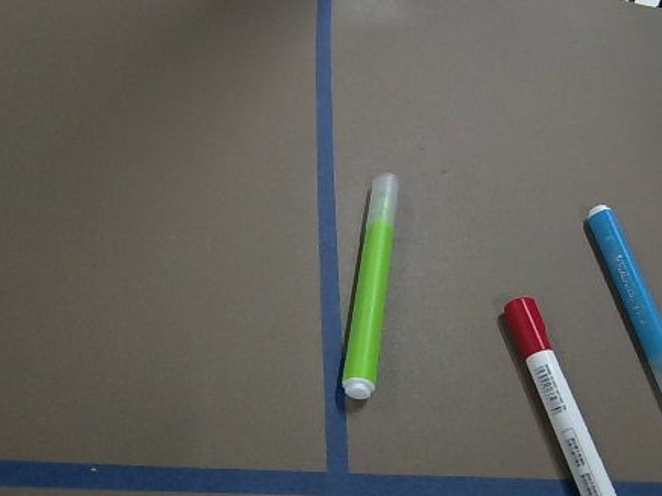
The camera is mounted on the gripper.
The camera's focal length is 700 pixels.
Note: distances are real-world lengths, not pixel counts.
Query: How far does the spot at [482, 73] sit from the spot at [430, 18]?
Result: 0.060 m
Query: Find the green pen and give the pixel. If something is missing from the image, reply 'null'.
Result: [369, 305]
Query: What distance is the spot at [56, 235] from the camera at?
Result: 0.350 m
